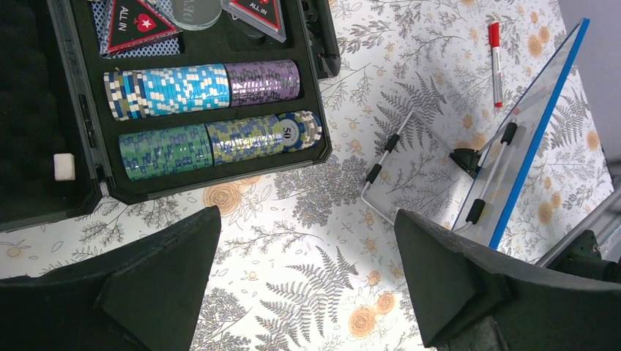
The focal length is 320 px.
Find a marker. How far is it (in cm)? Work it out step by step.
Pixel: (494, 27)
Edges: (494, 22), (497, 107)
Span in pixels = √((497 - 494)² + (107 - 22)²) = 85 px
Physical span ≈ 14.1 cm
Distance = focal length × physical span / span in pixels = 320 × 14.1 / 85 = 53.1 cm
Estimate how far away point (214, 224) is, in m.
0.141
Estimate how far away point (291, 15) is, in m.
0.324
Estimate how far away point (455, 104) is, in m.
0.482
